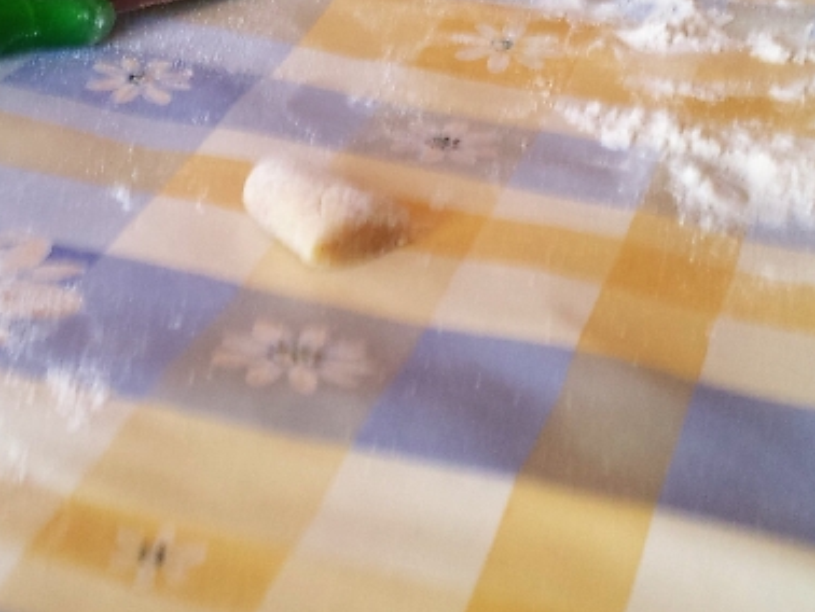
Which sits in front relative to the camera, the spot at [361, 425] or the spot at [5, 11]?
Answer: the spot at [361, 425]
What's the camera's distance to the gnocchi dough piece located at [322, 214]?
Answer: 32.5 centimetres
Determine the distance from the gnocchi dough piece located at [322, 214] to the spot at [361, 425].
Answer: 4.2 centimetres
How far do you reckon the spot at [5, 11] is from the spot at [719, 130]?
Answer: 13.3 centimetres
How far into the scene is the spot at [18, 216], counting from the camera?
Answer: 33.5 centimetres
